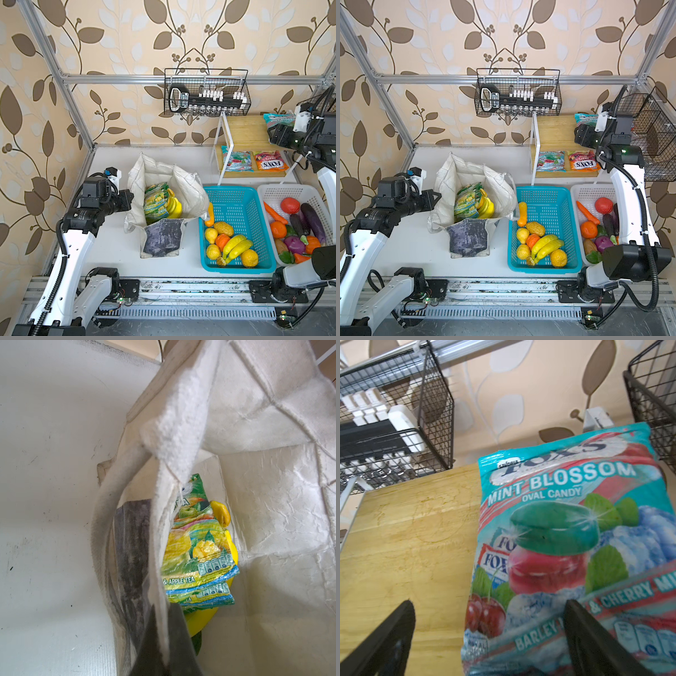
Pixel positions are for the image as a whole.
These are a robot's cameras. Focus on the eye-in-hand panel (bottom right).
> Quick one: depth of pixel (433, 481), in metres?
Around 0.217 m
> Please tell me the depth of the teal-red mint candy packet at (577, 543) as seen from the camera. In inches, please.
Around 4.1 in
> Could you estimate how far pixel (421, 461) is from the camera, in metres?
Around 0.232 m
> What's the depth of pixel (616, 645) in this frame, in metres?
Around 0.072 m
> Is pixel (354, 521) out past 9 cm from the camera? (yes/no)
Yes
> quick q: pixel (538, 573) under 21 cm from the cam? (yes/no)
Yes
